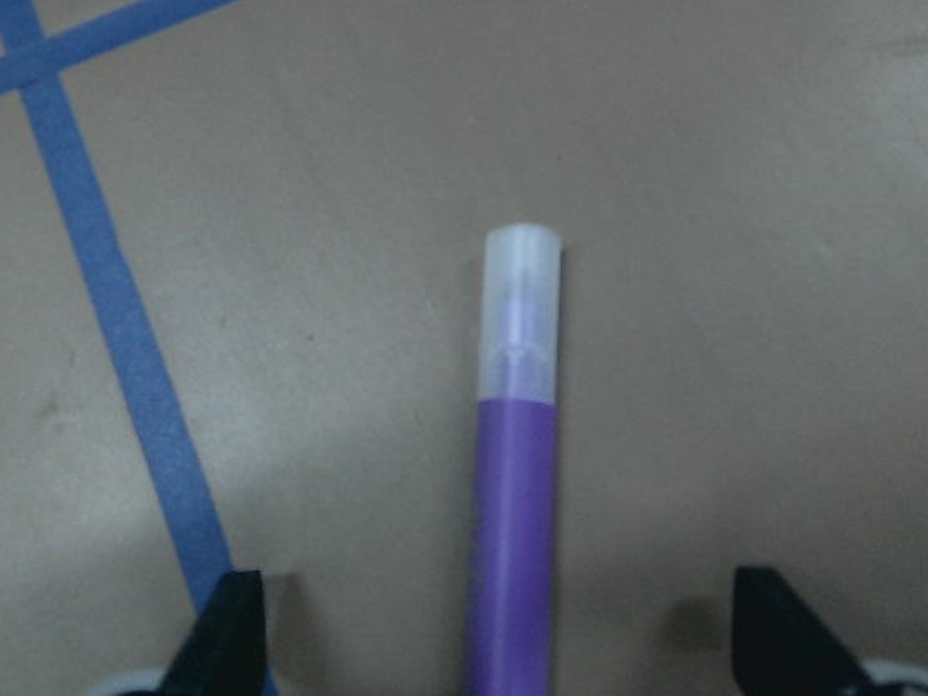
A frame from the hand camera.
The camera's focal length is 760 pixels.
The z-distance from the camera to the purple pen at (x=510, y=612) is fourteen centimetres.
